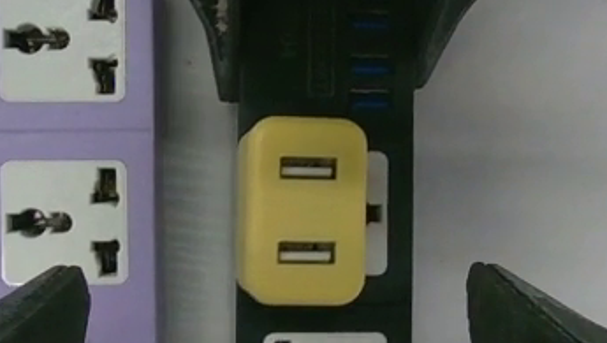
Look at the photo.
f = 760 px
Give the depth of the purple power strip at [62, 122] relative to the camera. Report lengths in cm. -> The purple power strip at [62, 122] sits about 20.3 cm away.
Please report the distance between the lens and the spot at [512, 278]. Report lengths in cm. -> Roughly 13.1 cm.
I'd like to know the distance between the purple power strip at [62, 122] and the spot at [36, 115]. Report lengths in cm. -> Around 0.7 cm, point to point.
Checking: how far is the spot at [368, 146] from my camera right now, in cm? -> The depth is 20.8 cm.
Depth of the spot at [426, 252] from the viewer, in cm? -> Looks like 24.8 cm.
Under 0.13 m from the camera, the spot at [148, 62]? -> No.
